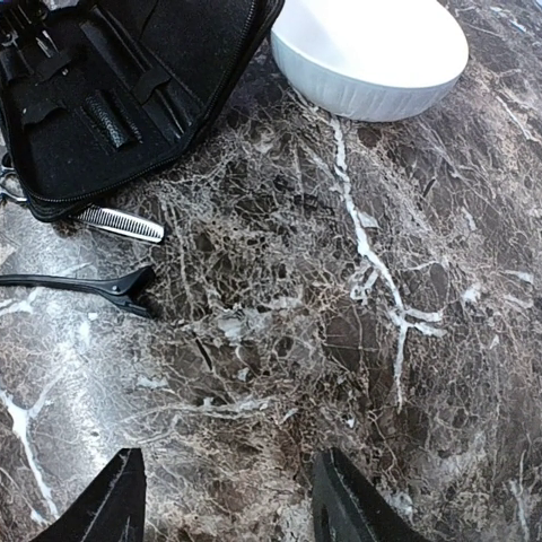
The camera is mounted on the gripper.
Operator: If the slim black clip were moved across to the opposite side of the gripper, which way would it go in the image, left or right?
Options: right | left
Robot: right
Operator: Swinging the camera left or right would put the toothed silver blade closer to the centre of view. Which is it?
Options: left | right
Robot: left
